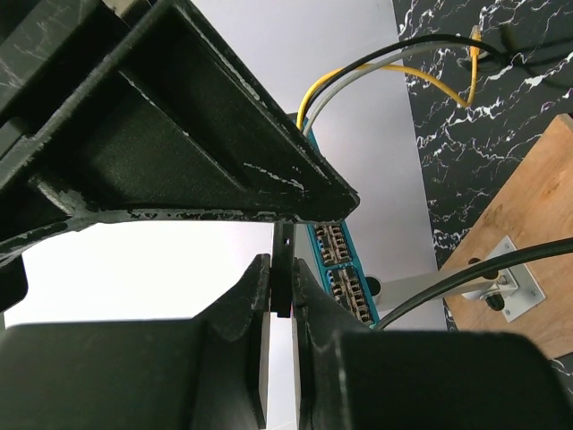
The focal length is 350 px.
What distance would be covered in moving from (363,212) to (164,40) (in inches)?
27.74

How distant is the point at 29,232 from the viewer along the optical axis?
0.101 metres

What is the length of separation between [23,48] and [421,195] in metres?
0.781

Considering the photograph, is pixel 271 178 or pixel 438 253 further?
pixel 438 253

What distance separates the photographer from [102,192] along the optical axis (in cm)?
10.6

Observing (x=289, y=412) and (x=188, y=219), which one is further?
(x=289, y=412)

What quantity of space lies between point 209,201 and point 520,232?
50.9 cm

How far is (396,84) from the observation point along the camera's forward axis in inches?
31.01

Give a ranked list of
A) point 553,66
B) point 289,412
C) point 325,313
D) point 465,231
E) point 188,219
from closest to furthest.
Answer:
point 325,313 → point 188,219 → point 553,66 → point 465,231 → point 289,412

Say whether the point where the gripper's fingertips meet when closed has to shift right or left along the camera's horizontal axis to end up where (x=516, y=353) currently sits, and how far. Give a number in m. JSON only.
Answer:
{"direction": "right", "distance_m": 0.023}

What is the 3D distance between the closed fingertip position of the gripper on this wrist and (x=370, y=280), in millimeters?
312

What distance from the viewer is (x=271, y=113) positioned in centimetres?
10.7

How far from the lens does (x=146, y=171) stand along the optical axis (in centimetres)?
10.6

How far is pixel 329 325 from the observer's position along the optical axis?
7.5cm

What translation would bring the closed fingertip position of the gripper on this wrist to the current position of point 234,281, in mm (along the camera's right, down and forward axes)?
(-112, 115, 592)

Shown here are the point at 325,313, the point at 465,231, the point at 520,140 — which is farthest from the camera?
the point at 465,231

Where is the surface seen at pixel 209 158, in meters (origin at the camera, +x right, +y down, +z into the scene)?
(-0.024, -0.019, 0.108)

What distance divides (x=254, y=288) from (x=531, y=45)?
1.689ft

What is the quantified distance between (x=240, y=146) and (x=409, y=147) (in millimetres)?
744

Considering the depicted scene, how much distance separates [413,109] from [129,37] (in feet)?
2.566

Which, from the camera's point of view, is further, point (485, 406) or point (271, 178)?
point (271, 178)

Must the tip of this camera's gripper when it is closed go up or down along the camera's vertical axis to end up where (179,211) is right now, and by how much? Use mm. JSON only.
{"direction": "up", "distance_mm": 21}

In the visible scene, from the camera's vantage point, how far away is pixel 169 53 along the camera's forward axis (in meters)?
0.099

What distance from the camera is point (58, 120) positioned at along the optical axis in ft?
0.293

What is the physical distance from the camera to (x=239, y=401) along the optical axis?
6.3cm

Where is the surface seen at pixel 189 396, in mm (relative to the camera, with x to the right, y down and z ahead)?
(-10, 19, 37)

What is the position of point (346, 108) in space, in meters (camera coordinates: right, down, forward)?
(0.132, -0.244, 0.779)
